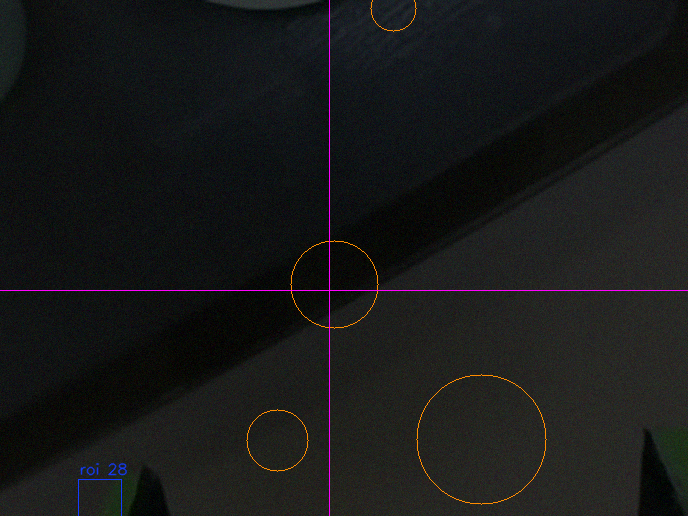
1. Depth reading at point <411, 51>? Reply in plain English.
It's about 29.8 cm away.
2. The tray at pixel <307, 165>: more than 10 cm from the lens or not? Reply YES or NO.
YES
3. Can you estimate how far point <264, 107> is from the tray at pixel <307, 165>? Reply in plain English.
Roughly 2.5 cm in a straight line.
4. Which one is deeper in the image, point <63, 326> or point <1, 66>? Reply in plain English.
Point <63, 326>, by depth.
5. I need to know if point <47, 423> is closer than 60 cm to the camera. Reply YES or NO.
YES
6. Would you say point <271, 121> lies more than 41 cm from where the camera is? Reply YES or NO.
NO
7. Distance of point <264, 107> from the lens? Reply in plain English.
Roughly 30.1 cm.
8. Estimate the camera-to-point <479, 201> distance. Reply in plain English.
Approximately 29.3 cm.
